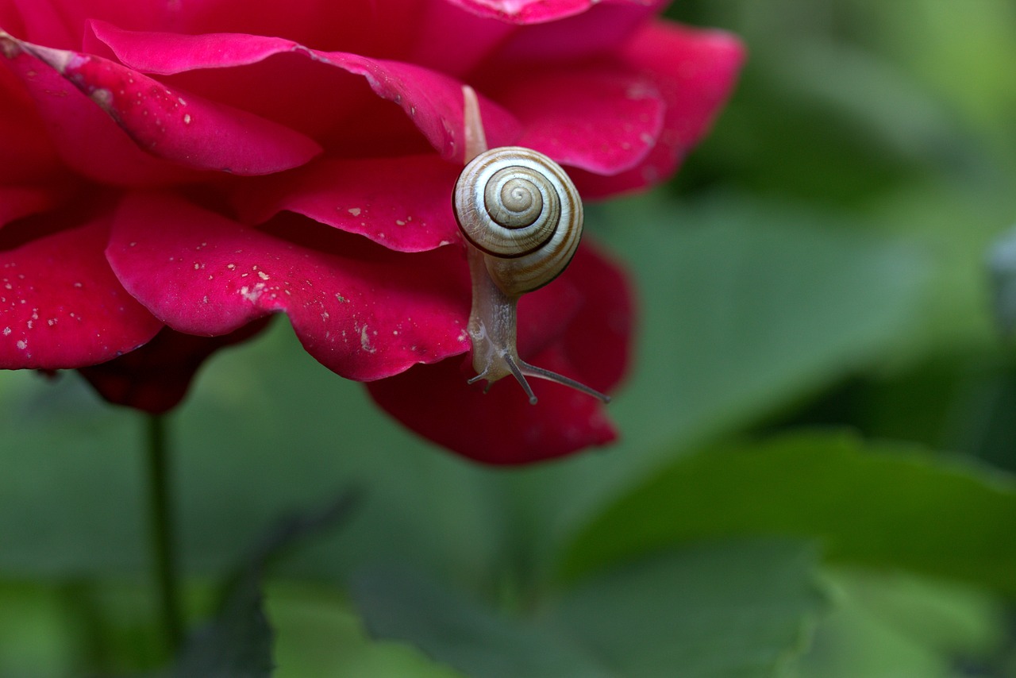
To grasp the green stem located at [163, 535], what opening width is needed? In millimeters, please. 4 mm
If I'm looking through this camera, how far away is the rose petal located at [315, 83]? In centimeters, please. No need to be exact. 21 cm
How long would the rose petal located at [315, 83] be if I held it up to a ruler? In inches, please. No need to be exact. 2 in
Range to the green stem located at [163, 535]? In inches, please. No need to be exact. 10 in
